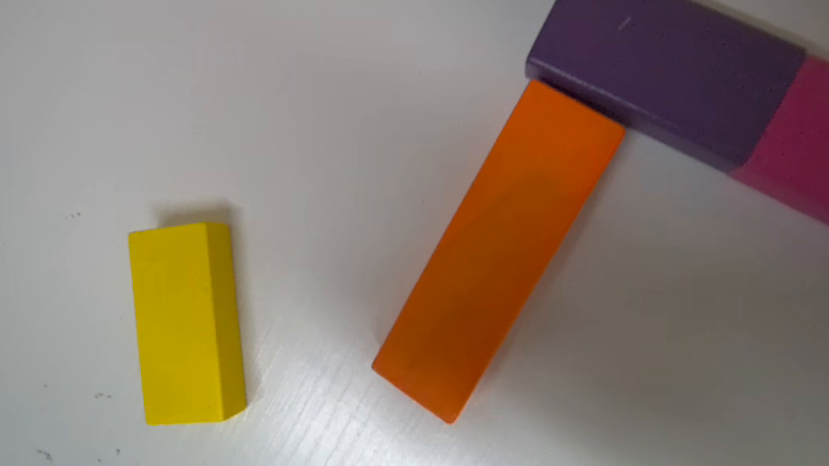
How wide do my fingers need to spread to hold the loose yellow block at 189,322? [cm] Tell me briefly.
3.3 centimeters
What's the orange block at 502,250's width? [cm] Tell me briefly.
roughly 2.9 centimeters
Which is nearest the camera out of the loose yellow block at 189,322 and the purple block at 665,71? Answer in a sentence.
The closer one is the purple block.
